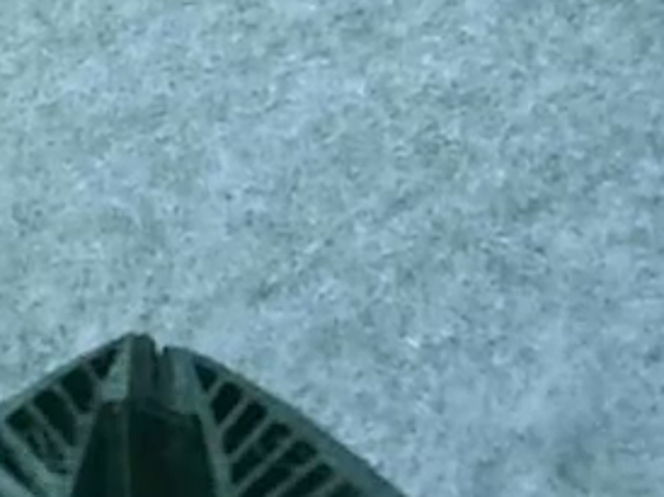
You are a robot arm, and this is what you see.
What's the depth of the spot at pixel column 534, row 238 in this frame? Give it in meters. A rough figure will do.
0.17
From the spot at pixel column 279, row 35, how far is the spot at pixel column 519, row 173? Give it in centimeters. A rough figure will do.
5
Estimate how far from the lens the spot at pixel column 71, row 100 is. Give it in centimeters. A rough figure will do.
20
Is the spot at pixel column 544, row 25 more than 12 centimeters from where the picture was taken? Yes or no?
yes
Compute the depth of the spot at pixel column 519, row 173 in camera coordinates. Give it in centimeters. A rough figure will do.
18
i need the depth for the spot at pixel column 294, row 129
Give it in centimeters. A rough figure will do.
19
